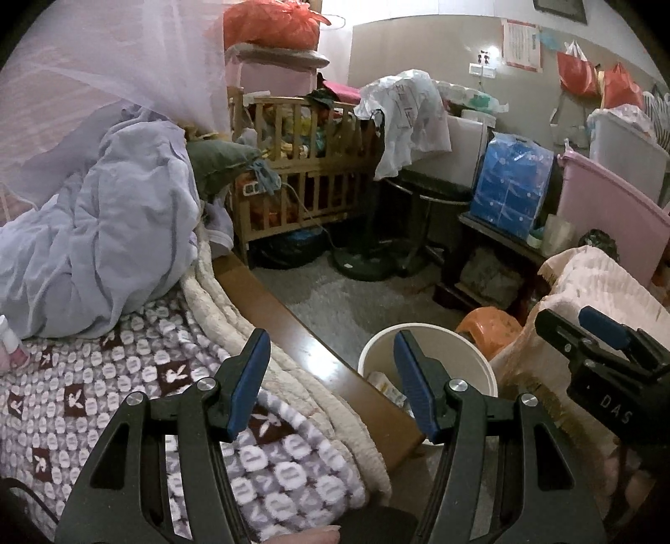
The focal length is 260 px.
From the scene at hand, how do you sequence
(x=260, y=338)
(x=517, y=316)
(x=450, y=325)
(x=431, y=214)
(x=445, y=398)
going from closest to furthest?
1. (x=445, y=398)
2. (x=260, y=338)
3. (x=517, y=316)
4. (x=450, y=325)
5. (x=431, y=214)

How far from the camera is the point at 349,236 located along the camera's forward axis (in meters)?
1.474

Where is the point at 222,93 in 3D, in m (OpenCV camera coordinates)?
(-0.213, -0.352, 0.382)

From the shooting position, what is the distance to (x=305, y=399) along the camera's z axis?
24.5cm

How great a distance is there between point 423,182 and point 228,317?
1060mm

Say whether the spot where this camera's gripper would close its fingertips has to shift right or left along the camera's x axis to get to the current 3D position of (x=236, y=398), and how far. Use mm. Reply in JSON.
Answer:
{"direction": "left", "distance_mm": 32}

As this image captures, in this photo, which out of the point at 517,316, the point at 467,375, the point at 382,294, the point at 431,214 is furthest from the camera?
the point at 431,214

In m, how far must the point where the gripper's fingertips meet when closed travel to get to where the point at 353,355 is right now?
0.806

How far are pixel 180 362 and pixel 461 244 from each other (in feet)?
3.559

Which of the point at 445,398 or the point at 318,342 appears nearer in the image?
the point at 445,398

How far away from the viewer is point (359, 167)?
1297 millimetres

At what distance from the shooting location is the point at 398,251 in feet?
4.759

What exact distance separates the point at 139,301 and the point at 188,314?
96 mm

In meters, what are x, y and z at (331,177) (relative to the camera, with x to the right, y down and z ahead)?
(-0.003, -0.479, 1.222)

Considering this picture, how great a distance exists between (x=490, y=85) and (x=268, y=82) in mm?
1256

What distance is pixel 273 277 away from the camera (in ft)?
4.062

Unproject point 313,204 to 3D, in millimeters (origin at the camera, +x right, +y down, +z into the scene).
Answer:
(-91, -344, 1243)

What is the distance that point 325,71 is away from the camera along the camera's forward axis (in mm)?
1636

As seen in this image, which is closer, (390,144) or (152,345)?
(152,345)

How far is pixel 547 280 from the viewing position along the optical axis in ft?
2.217

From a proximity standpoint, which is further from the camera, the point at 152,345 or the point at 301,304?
the point at 301,304

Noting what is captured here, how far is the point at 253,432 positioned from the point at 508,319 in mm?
936

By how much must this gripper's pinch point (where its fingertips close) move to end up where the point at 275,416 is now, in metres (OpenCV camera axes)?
(-0.059, 0.117, 0.108)

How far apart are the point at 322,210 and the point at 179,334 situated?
3.524 feet

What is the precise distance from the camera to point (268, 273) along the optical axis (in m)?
1.263

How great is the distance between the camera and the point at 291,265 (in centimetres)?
129.5

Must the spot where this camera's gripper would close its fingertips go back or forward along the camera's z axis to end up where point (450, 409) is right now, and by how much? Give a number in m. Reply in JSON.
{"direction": "back", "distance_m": 0.059}
